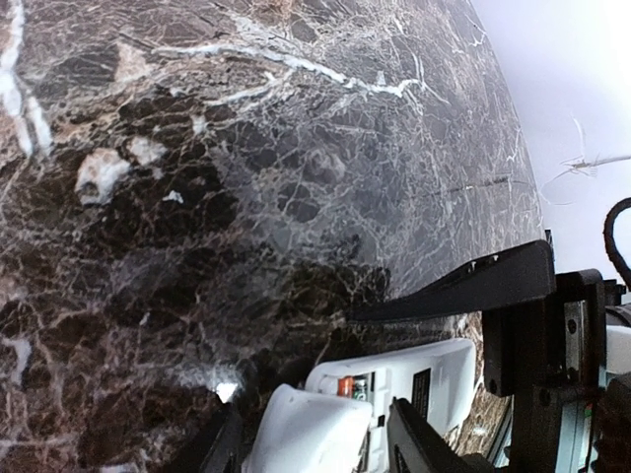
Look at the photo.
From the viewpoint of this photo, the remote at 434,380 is 0.150 m away.
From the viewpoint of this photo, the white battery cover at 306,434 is 0.095 m away.
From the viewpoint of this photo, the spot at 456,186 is 0.229 m away.
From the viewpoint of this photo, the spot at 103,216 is 0.078 m away.
